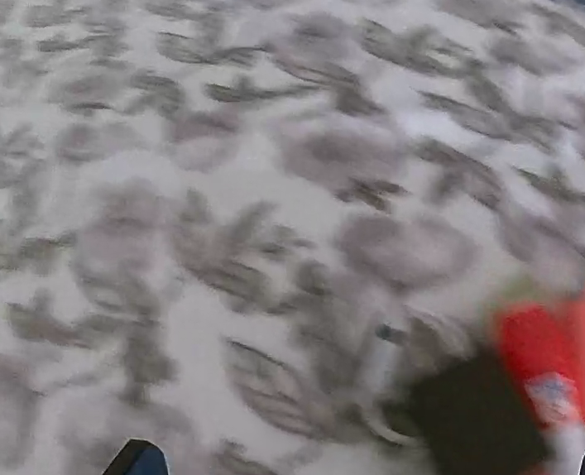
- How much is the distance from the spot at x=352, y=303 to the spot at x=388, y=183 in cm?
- Roughly 7.4 cm
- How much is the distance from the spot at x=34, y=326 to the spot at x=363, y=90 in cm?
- Roughly 24.1 cm
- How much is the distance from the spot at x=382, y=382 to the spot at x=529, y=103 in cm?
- Roughly 20.5 cm
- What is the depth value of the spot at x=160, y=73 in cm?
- Roughly 35.1 cm
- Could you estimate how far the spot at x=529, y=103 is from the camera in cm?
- Roughly 29.5 cm
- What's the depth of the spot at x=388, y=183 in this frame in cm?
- Roughly 27.3 cm
